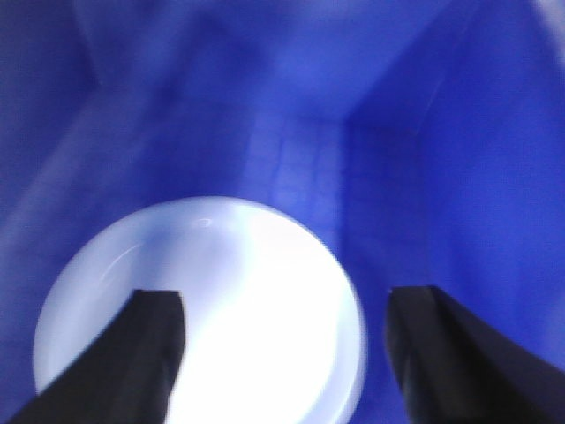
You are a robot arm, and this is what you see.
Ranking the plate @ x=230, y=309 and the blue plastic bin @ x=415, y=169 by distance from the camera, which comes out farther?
The farther one is the blue plastic bin.
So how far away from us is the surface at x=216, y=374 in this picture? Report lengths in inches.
It's about 10.7 inches away.
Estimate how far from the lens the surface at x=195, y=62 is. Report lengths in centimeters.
Around 38.0 centimeters.
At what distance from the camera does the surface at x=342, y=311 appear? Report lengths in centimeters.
Somewhere near 29.8 centimeters.
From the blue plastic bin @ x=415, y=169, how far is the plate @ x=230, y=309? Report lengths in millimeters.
approx 194 millimeters
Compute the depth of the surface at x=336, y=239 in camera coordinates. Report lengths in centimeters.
33.3 centimeters from the camera.
